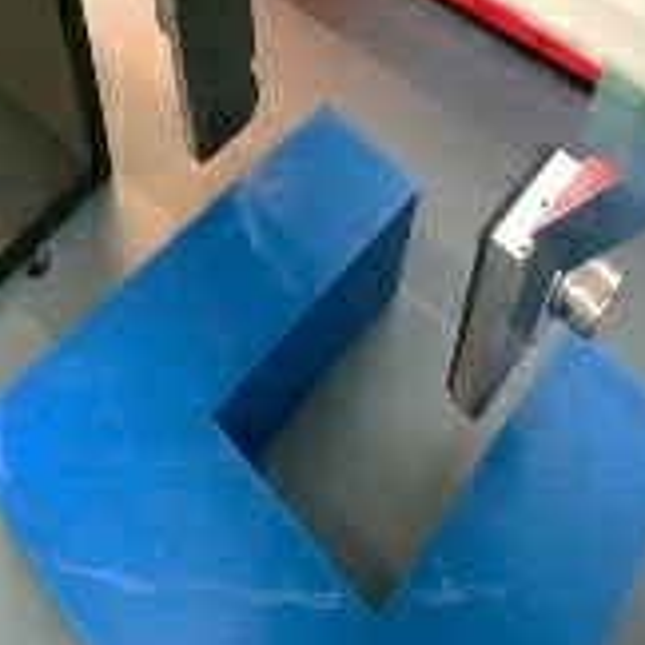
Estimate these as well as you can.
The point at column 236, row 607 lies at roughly 4 in from the camera.
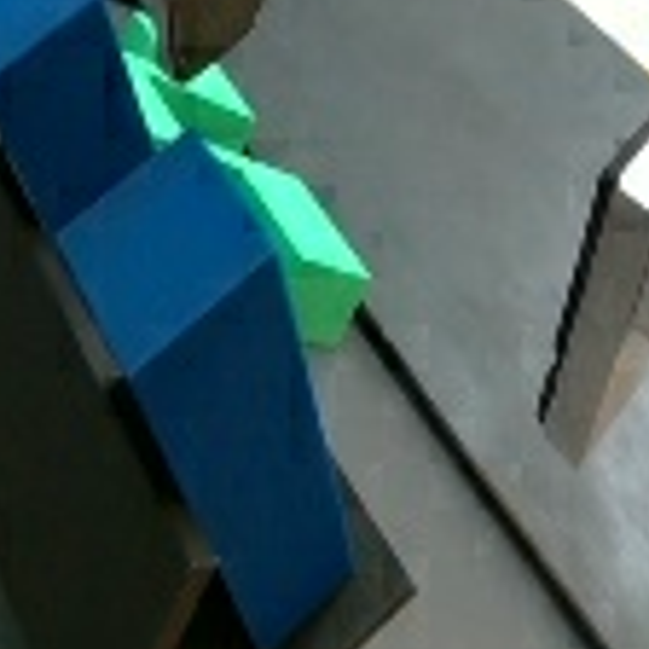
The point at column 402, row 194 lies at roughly 19 in from the camera.
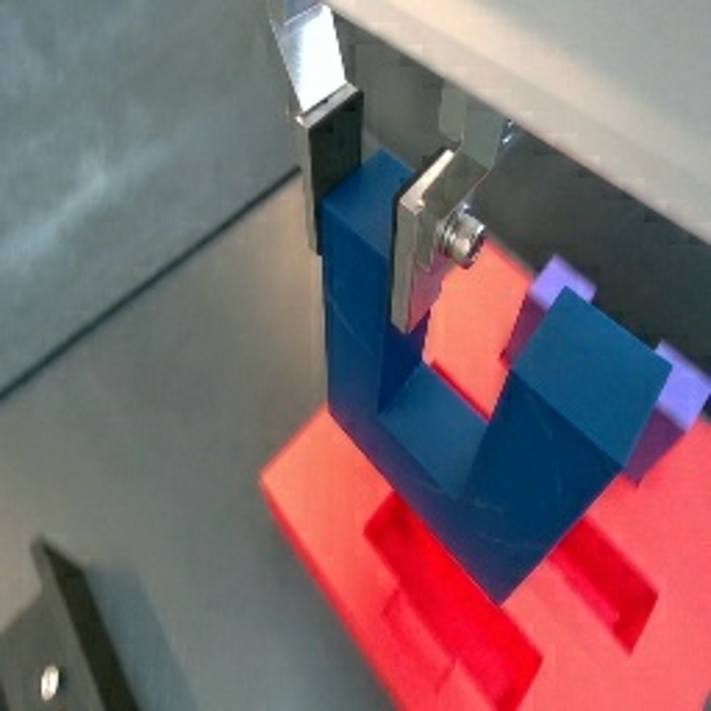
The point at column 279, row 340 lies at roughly 15 in from the camera.
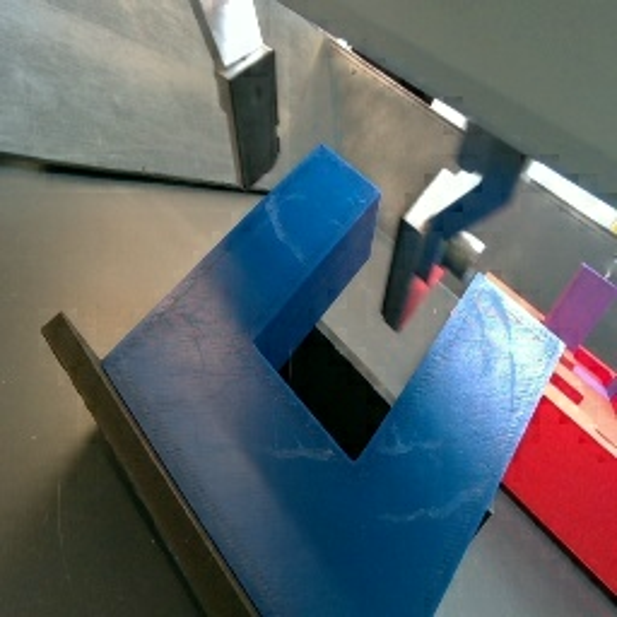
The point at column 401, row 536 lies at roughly 5 in from the camera.
